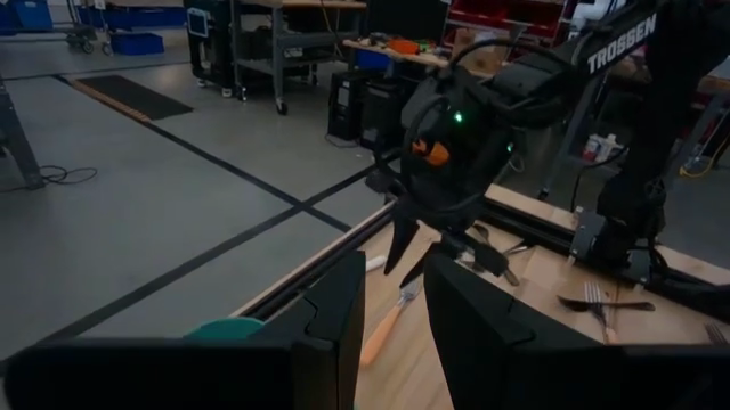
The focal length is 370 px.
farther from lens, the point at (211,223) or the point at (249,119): The point at (249,119).
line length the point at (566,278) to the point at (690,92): 0.32 m.
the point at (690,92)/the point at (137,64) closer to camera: The point at (690,92).
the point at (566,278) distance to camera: 0.62 m.
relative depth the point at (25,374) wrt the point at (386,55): -2.93 m.
